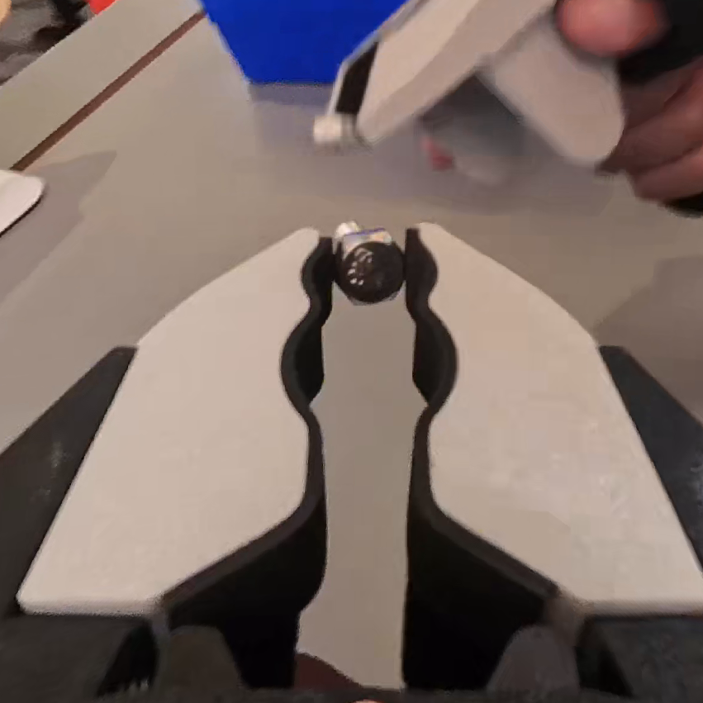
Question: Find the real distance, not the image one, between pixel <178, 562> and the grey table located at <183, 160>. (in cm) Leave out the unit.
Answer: 43.6

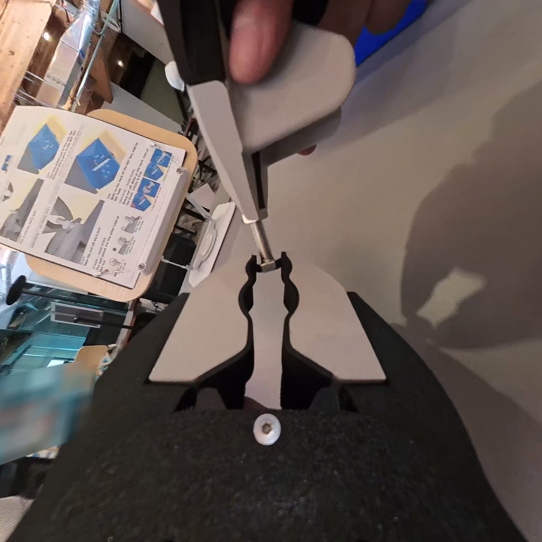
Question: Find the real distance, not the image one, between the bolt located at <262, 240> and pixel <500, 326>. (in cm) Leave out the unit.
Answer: 12.8

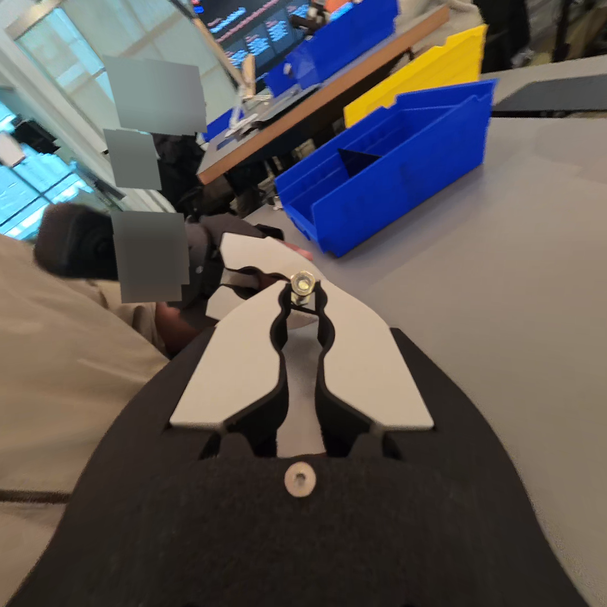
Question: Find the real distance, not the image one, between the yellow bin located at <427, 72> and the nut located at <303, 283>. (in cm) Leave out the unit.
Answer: 65.5

